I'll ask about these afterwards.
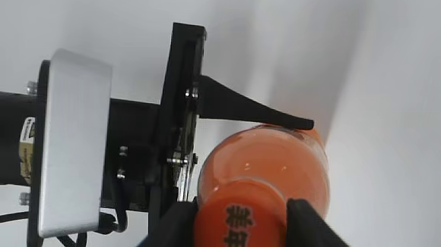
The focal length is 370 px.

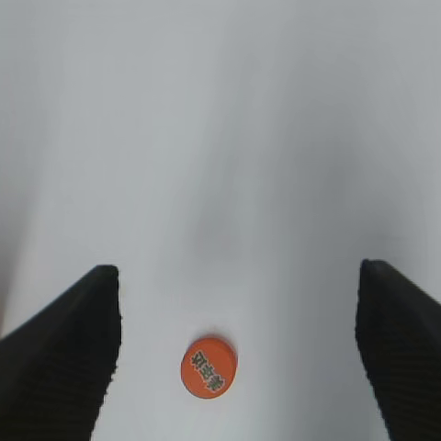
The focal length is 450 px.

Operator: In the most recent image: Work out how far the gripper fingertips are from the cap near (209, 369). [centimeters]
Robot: 13.6 centimetres.
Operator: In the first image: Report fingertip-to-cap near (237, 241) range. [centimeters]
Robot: 0.6 centimetres.
